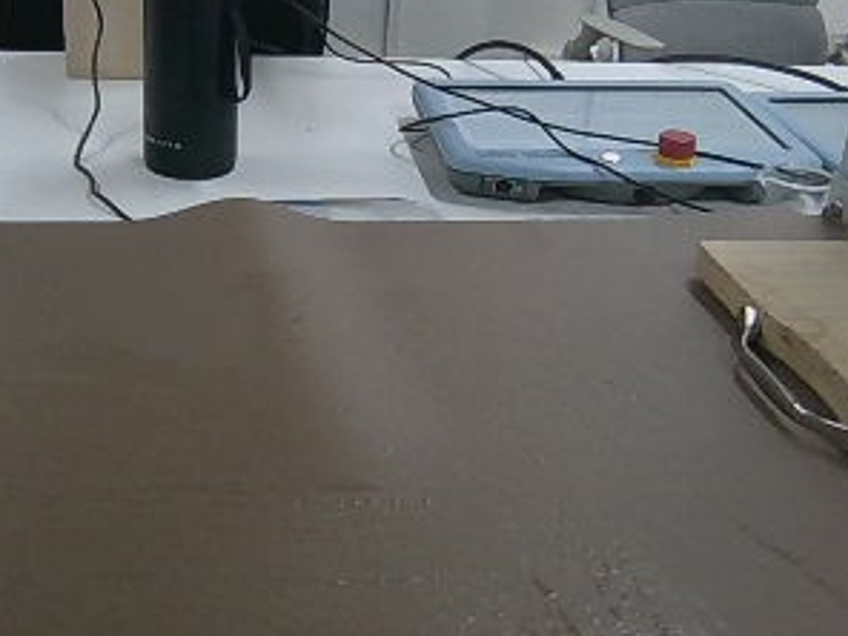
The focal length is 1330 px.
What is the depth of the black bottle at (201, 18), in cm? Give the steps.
True span ≈ 7.0 cm
Edges: (144, 18), (242, 18)
Span in the image = 242 - 144 = 98 px
Distance from the camera = focal length × true span / span in the image = 1330 × 7.0 / 98 = 95.0 cm
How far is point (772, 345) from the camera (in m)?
0.56
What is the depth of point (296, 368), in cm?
52.8
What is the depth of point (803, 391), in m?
0.54
